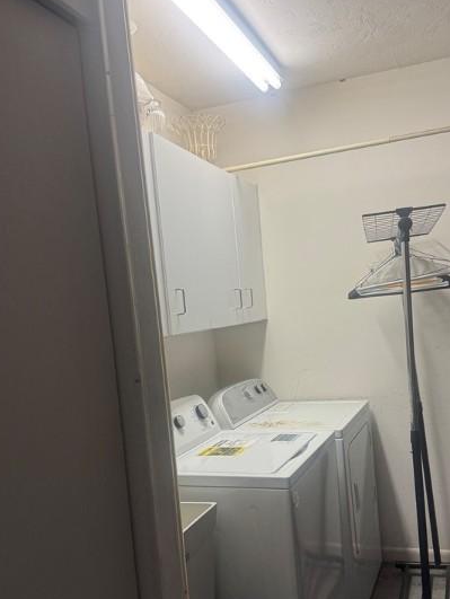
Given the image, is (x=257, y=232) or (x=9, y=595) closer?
(x=9, y=595)

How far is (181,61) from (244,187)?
2.28 feet

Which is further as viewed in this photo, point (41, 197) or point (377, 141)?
point (377, 141)

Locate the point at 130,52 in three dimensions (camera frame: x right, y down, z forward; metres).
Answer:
(-0.18, -0.47, 1.10)

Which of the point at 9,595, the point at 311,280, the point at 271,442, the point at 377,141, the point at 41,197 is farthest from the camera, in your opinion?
the point at 311,280

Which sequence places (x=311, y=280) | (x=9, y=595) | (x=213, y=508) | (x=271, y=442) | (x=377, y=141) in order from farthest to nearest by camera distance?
1. (x=311, y=280)
2. (x=377, y=141)
3. (x=271, y=442)
4. (x=213, y=508)
5. (x=9, y=595)

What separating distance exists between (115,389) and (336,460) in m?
1.48

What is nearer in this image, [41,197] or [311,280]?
[41,197]

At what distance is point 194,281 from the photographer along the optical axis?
2293mm

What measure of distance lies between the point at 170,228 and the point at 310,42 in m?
1.16

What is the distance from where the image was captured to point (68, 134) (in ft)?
3.19

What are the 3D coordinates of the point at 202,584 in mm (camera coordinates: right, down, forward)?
(-72, 901, 1637)

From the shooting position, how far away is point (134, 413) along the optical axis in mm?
998

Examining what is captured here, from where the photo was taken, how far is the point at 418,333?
2931mm

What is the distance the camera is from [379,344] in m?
2.97

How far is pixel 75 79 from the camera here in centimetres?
101

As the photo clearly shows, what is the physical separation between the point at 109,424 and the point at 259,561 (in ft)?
3.34

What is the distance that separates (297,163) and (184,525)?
220cm

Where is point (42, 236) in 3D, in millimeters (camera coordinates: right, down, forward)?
(-289, -98, 883)

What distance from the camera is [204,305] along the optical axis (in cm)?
235

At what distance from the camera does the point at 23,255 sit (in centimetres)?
84

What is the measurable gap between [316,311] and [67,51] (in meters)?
2.30

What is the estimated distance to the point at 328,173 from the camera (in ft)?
10.1
